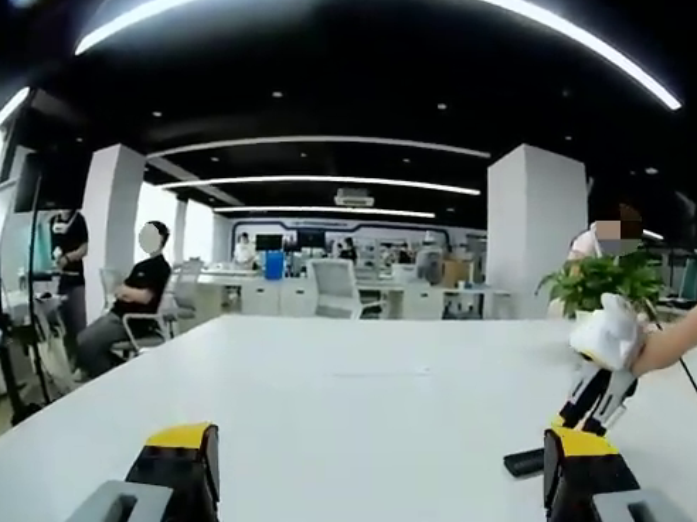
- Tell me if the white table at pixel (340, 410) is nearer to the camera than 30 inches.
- yep
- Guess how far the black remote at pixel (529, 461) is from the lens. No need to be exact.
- It's 9 inches away.
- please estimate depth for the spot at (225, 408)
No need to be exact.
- The depth is 16 inches.
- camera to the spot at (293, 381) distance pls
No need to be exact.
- Roughly 21 inches.
